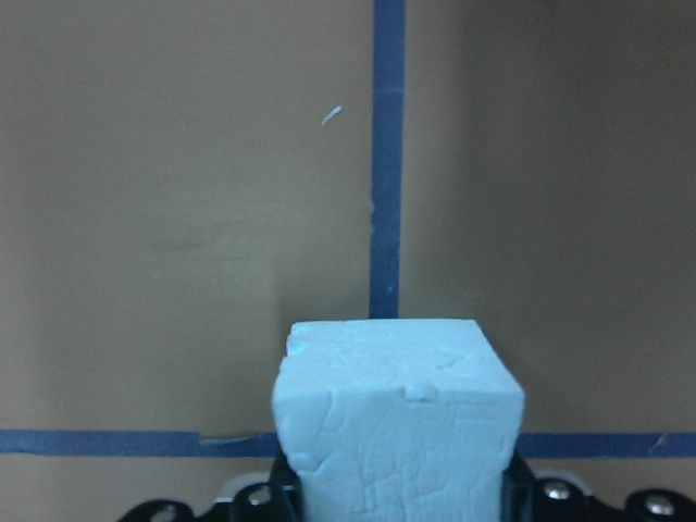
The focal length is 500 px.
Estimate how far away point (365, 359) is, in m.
0.14
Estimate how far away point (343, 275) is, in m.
0.17
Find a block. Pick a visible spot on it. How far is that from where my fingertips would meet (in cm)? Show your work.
Where the fingertips would meet: at (390, 444), depth ≈ 16.0 cm
Block: at (397, 412), depth ≈ 12.0 cm
Ahead = object depth - fingertip depth = 12.0 - 16.0 = -4.0 cm
Right of the fingertips ≈ -0.1 cm
Down from the fingertips ≈ -2.2 cm
Distance = √(ahead² + right² + down²) = √((-4.0)² + (-0.1)² + (-2.2)²) = 4.6 cm
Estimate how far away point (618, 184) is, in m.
0.17
